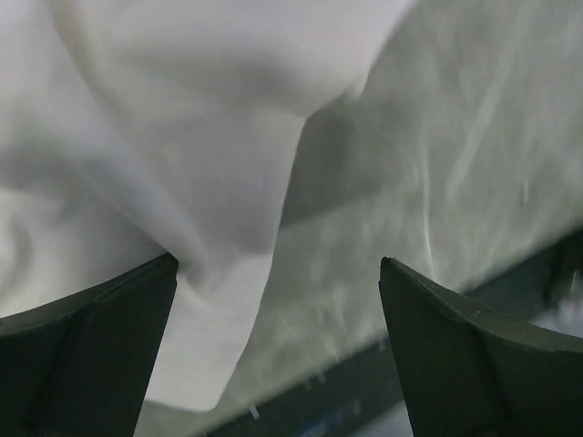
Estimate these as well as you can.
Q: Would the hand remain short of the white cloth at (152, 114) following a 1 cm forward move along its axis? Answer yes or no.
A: Yes.
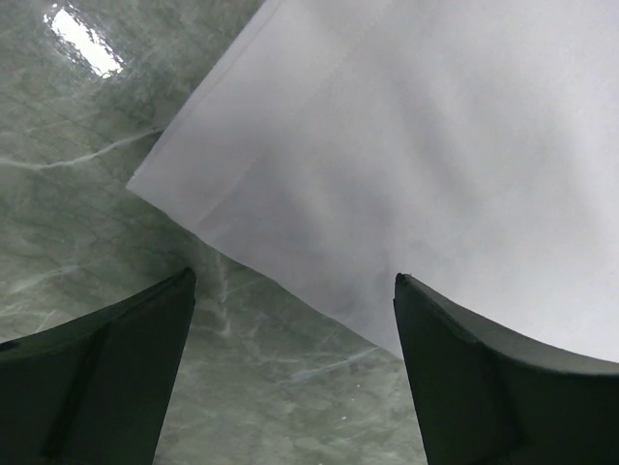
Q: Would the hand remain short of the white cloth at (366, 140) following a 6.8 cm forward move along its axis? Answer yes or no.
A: No.
